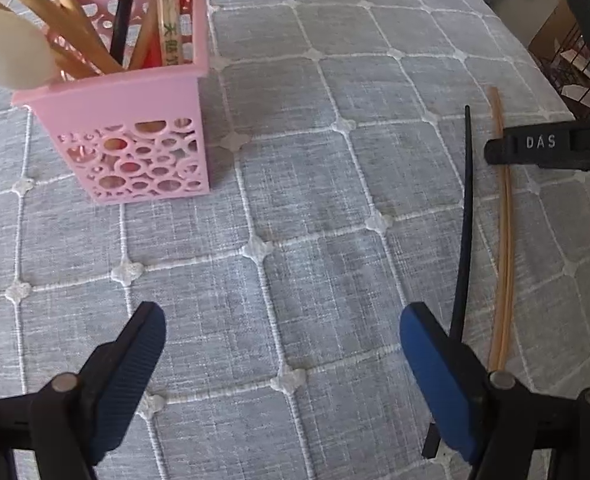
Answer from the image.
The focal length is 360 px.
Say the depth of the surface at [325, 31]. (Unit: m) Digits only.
0.262
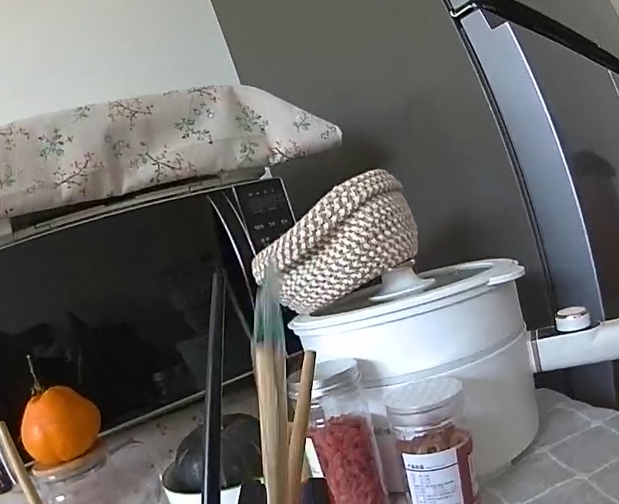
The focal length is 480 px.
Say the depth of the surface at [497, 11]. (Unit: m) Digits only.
0.556
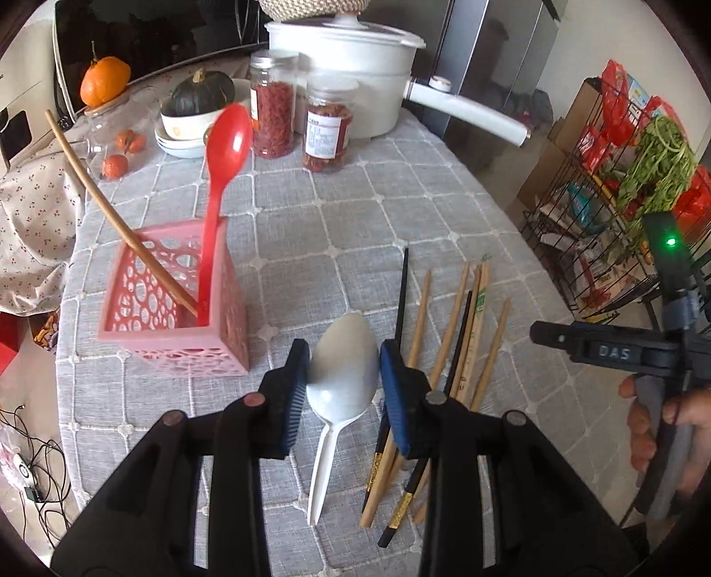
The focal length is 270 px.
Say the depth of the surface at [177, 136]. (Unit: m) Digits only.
0.284
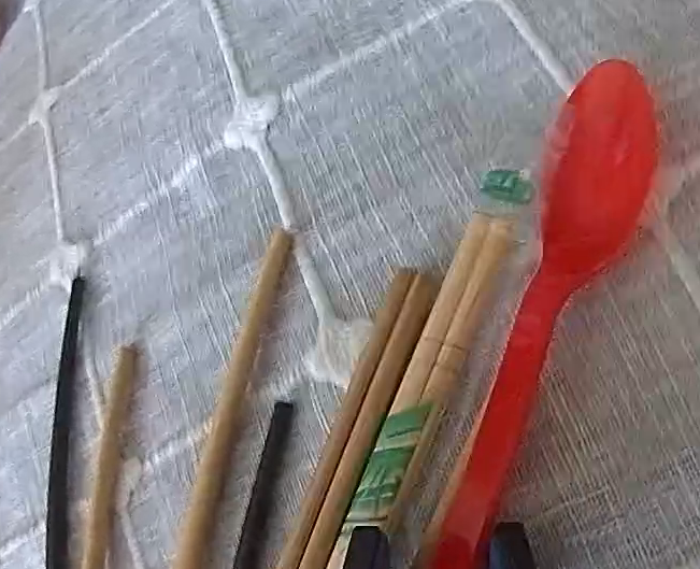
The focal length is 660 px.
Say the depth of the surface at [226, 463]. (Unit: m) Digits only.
0.145
